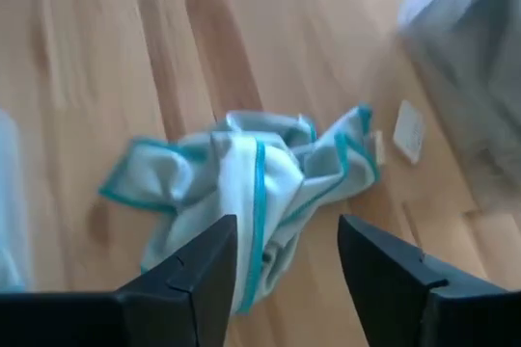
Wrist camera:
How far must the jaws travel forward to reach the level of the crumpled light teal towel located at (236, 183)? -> 7.3 centimetres
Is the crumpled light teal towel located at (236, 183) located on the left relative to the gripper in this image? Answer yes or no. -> yes
